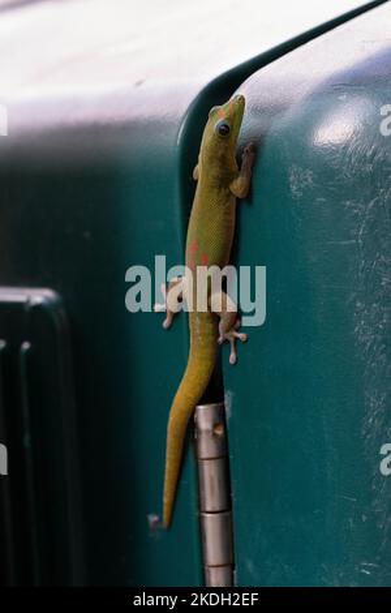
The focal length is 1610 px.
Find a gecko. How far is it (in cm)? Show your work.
Location: (206, 252)
Edge pixels: (167, 526), (237, 95)
Size in pixels = sqrt((237 - 167)^2 + (526 - 95)^2) = 437 px
Physical size: about 11.0 cm
Depth = focal length * physical size / size in pixels = 1610 * 11.0 / 437 = 40.5 cm
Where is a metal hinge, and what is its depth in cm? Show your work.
Location: (214, 494)
Edge pixels: (209, 404), (219, 586)
Size in pixels = sqrt((219 - 209)^2 + (586 - 404)^2) = 182 px
Physical size: about 4.6 cm
Depth = focal length * physical size / size in pixels = 1610 * 4.6 / 182 = 40.7 cm
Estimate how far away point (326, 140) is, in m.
0.378
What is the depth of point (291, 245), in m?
0.384
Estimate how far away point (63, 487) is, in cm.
45.3
